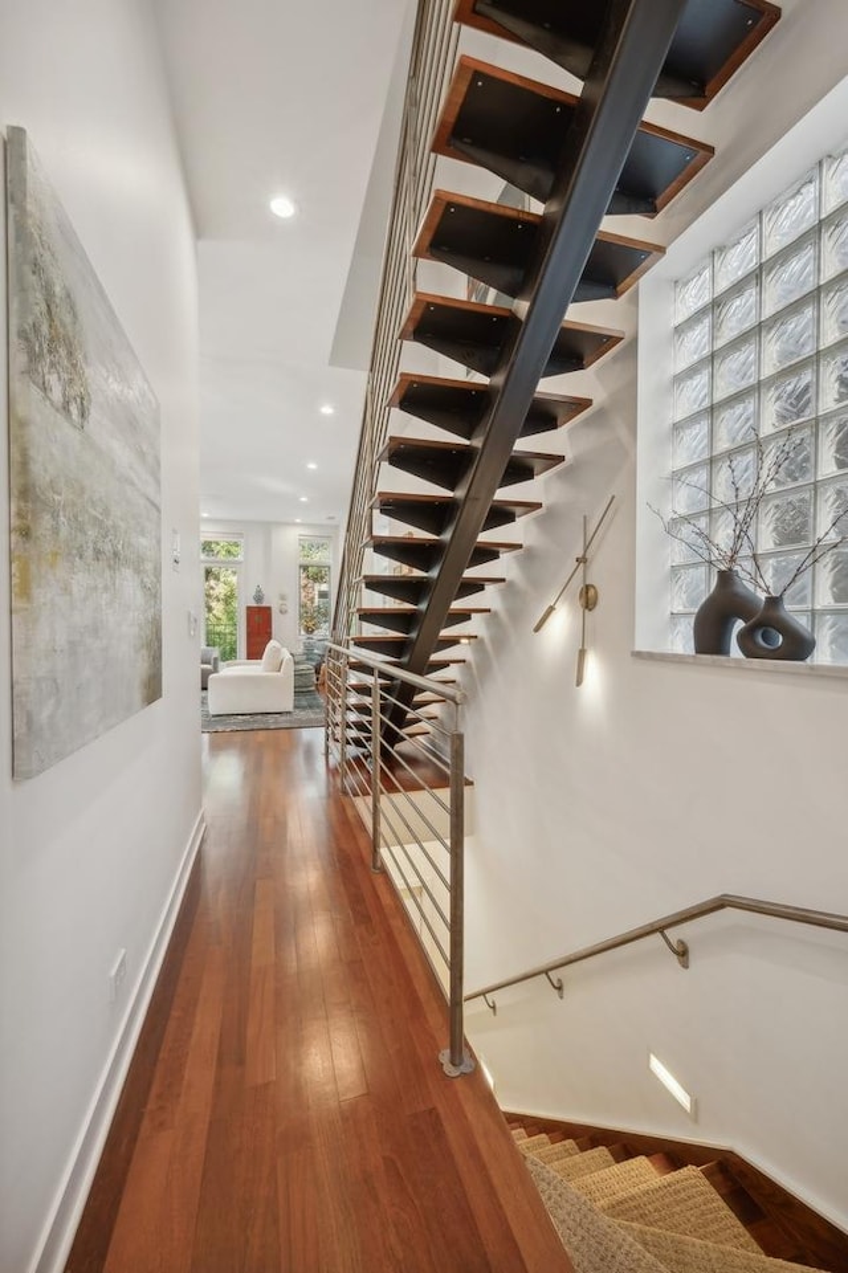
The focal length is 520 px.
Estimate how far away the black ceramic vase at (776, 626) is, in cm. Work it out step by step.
Endpoints: (736, 639), (815, 639)
Physical size: about 23.6 cm
Size in the image = 815 - 736 = 79 px
Distance from the camera = focal length * physical size / size in the image = 520 * 23.6 / 79 = 155.3 cm
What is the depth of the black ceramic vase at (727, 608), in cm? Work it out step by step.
Endpoints: (736, 573), (695, 653)
Physical size: about 30.3 cm
Size in the image = sqrt((736 - 695)^2 + (653 - 573)^2) = 90 px
Distance from the camera = focal length * physical size / size in the image = 520 * 30.3 / 90 = 175.1 cm
